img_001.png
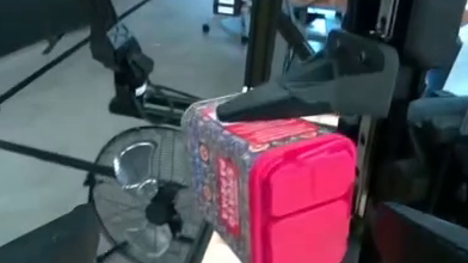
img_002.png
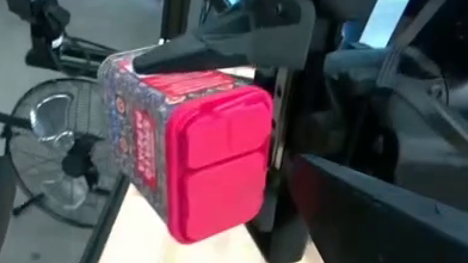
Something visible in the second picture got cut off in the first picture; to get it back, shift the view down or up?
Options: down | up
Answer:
down
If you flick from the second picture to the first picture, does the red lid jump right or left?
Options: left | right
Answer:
right
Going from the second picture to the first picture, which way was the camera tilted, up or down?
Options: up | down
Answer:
up
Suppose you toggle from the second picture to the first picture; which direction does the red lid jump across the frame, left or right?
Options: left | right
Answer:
right
